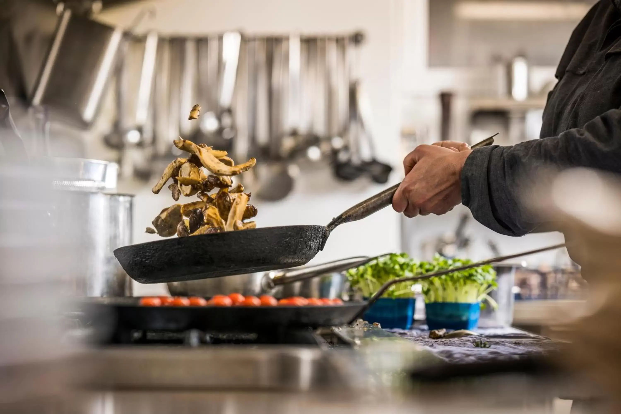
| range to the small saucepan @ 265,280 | 5 feet |
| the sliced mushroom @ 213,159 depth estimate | 4 feet |
